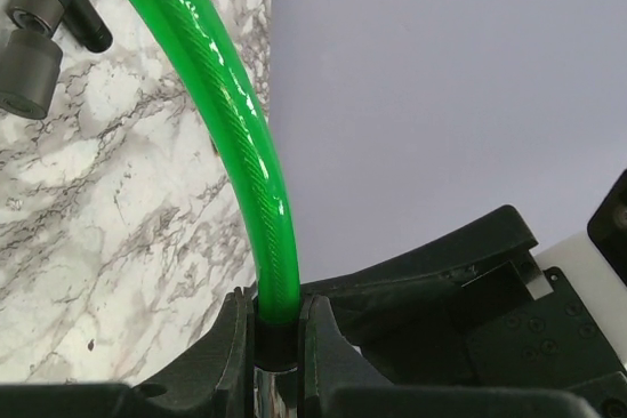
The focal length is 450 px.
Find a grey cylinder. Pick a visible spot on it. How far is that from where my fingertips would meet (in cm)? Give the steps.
Where the fingertips would meet: pixel (283, 305), depth: about 14.9 cm
Grey cylinder: pixel (22, 89), depth: about 23.2 cm
Ahead = object depth - fingertip depth = 23.2 - 14.9 = 8.3 cm
Right of the fingertips: about -14.1 cm
Down from the fingertips: about -10.2 cm
Distance = sqrt(ahead^2 + right^2 + down^2) = sqrt(8.3^2 + (-14.1)^2 + (-10.2)^2) = 19.3 cm
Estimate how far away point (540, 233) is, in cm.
71.5
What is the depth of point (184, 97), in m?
0.455
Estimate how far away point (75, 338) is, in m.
0.349
